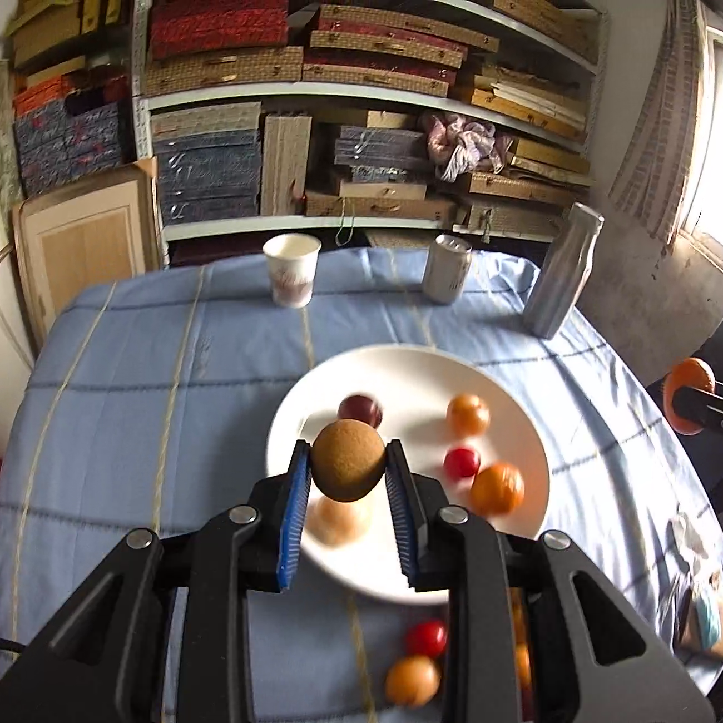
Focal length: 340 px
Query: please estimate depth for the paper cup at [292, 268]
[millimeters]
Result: 412
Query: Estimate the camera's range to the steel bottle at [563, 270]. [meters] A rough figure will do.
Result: 0.40
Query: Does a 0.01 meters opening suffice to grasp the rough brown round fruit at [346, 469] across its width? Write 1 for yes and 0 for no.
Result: 0
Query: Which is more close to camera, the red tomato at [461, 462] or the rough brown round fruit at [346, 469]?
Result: rough brown round fruit
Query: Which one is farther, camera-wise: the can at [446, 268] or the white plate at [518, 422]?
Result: can
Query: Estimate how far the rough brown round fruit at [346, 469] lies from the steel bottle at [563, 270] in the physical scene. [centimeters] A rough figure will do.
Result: 45
